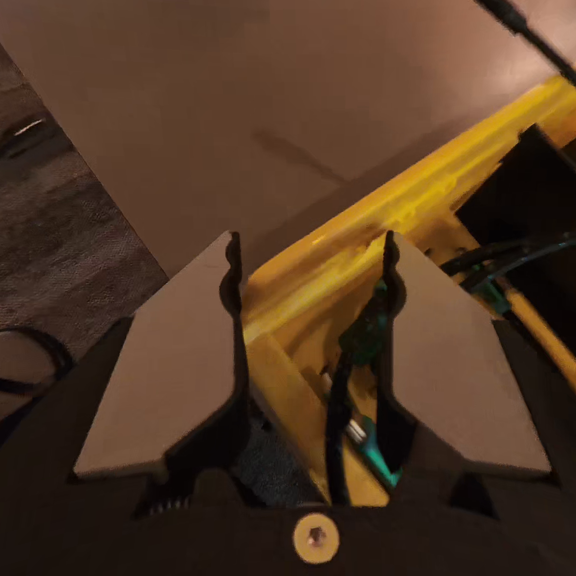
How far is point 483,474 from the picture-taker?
61mm

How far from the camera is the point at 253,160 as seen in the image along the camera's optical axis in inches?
9.09

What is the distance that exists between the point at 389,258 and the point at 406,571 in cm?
9.1

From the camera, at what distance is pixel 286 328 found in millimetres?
187

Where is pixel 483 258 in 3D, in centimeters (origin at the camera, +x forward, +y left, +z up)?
(16.3, -8.5, 1.3)

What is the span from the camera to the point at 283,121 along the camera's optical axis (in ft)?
0.787

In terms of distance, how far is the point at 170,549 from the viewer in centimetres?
5.1

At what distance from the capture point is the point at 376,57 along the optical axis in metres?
0.260

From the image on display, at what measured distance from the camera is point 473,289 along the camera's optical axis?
15.5 centimetres

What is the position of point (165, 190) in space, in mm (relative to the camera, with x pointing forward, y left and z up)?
(221, 67, 55)

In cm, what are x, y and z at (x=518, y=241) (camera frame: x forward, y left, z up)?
(15.2, -9.5, 1.9)

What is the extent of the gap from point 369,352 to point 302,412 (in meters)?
0.048

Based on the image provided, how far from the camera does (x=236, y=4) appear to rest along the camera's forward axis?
25.9 centimetres

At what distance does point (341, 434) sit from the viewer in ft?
0.436

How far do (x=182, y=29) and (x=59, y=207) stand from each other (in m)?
0.907
